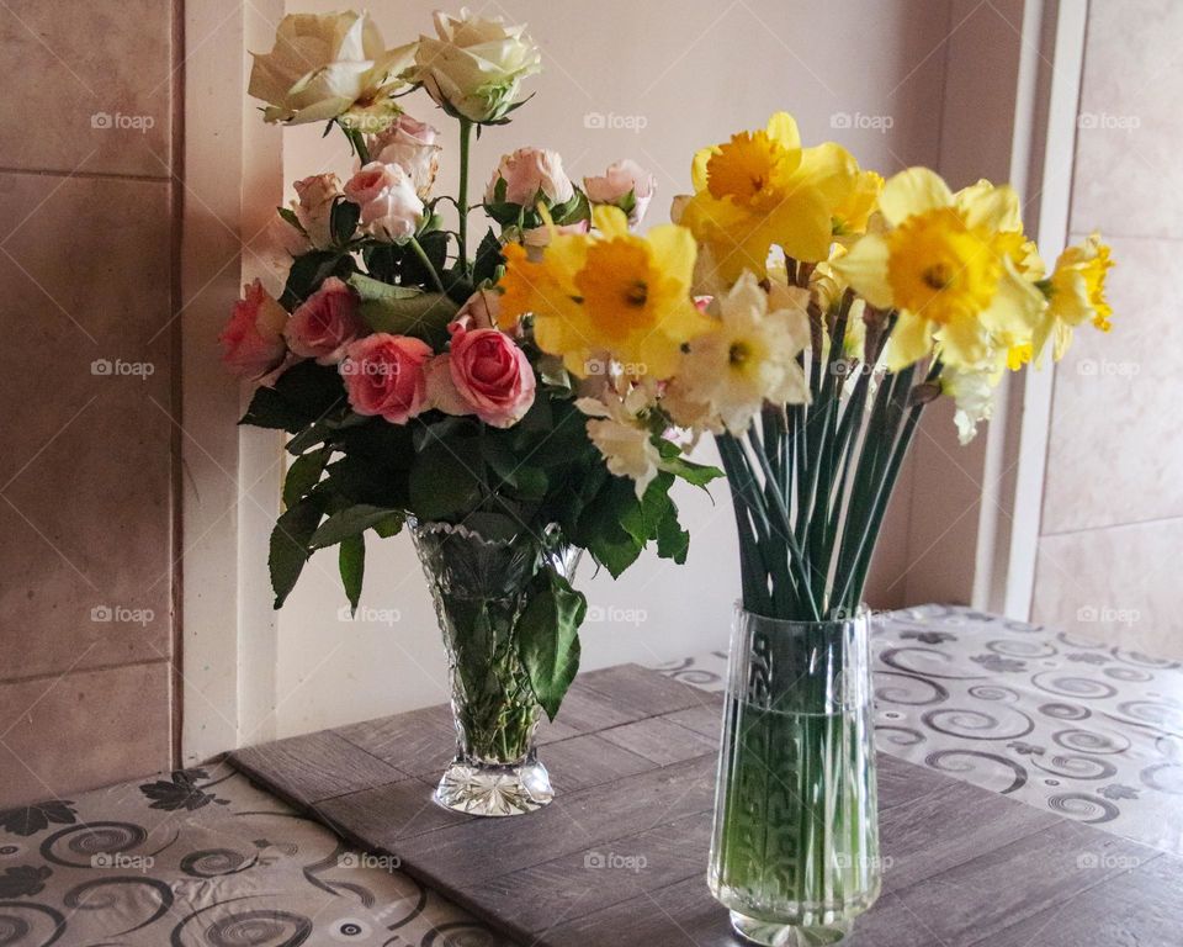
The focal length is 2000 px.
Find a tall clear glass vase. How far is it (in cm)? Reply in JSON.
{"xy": [796, 782], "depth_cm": 118.5}
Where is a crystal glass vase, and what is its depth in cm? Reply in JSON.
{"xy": [488, 664], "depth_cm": 139.1}
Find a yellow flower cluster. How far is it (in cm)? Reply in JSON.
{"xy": [797, 280], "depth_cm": 117.7}
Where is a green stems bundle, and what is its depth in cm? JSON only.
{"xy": [823, 472], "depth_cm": 119.4}
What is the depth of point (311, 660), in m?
1.644
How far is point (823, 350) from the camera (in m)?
1.191
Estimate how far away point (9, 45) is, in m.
1.359
